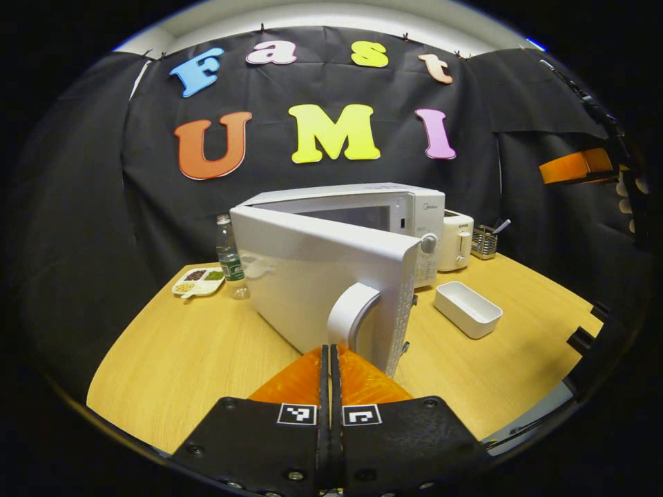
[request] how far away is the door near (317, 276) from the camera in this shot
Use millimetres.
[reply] 193
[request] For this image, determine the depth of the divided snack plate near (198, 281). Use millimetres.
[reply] 531
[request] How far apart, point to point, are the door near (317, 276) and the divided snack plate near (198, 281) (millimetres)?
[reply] 500
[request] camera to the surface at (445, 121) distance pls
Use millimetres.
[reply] 754
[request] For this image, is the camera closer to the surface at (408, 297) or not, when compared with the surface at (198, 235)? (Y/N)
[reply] Y.
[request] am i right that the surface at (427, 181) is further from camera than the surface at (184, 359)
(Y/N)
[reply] Y.
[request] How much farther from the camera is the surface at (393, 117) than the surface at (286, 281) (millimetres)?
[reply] 511
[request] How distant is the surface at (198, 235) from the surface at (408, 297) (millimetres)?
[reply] 791
